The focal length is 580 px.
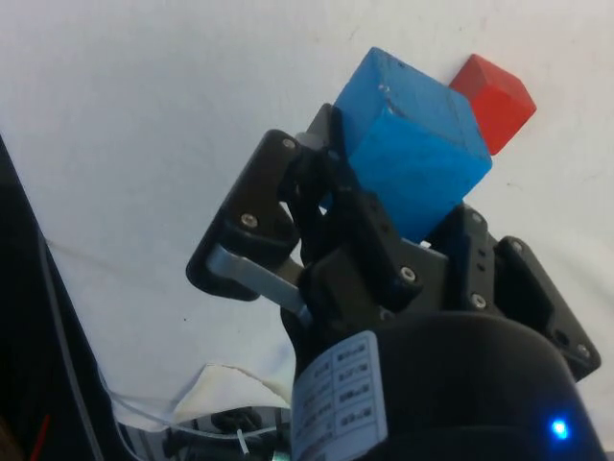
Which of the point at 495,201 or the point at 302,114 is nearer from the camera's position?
the point at 302,114

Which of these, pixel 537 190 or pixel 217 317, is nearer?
pixel 537 190

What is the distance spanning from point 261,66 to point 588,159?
0.999 ft

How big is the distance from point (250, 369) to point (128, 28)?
0.442m

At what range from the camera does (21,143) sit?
528mm

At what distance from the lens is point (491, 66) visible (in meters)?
0.463

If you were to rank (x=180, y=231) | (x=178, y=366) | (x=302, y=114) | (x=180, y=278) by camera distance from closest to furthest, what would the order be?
(x=302, y=114) → (x=180, y=231) → (x=180, y=278) → (x=178, y=366)

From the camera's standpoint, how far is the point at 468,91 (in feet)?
1.478

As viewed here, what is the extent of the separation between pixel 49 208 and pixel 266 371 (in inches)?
12.85

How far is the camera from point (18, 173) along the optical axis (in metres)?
0.550

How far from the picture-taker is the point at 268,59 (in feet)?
1.550

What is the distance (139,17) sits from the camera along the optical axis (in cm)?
45.2

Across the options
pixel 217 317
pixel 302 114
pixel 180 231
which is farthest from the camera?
pixel 217 317

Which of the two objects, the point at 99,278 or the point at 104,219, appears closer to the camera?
the point at 104,219

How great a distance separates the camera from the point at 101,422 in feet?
2.842

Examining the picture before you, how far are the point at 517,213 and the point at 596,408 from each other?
0.385 m

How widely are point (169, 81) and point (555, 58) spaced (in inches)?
12.33

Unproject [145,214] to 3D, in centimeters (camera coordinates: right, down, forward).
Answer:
(-16.3, -2.6, 58.3)

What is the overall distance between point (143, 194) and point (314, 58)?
0.706 ft

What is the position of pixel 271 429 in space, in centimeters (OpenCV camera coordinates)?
(-5.1, 26.0, 80.6)

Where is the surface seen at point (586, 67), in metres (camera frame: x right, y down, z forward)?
(0.223, -0.139, 0.473)

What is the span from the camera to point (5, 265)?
1326 millimetres

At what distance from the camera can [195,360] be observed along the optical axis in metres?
0.740
